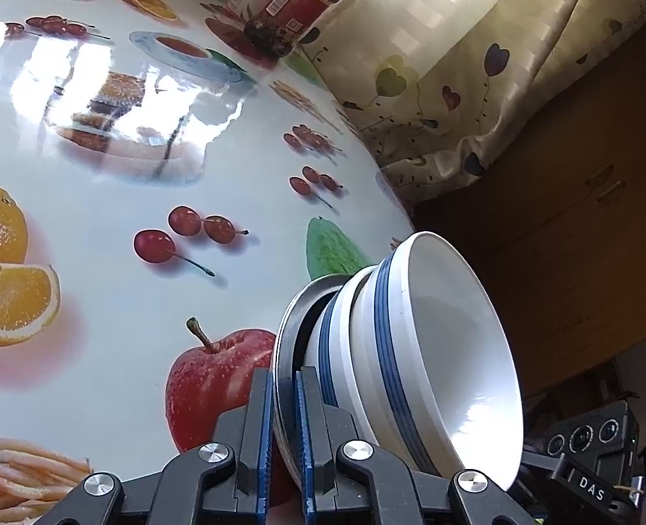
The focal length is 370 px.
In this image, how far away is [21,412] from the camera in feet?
0.270

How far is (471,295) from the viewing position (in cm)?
17.7

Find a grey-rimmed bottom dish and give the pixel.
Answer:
(286,327)

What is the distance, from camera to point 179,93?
0.231 metres

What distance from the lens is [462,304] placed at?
0.579ft

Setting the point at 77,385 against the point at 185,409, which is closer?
the point at 77,385

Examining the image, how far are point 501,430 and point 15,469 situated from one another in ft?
0.653

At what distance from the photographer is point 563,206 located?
0.832m

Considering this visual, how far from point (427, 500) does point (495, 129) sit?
0.628m

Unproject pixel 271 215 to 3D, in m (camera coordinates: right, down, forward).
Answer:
(-0.032, -0.030, 0.231)

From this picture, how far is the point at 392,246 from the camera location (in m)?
0.334

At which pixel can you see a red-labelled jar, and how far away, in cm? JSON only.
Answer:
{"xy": [310, 2], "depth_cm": 34.4}

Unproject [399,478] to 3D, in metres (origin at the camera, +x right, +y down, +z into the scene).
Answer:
(0.018, 0.045, 0.068)

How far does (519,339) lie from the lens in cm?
89.9

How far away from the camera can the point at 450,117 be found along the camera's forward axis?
66.0 cm

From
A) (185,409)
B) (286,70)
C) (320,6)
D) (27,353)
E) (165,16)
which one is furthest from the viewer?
(286,70)

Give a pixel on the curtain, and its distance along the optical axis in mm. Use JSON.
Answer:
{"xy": [464, 32], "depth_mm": 485}

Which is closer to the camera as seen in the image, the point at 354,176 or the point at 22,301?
the point at 22,301

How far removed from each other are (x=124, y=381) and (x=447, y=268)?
0.146 metres

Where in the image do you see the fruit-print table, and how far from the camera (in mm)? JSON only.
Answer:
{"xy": [91, 254], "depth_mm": 130}

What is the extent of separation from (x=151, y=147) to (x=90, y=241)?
0.254 feet
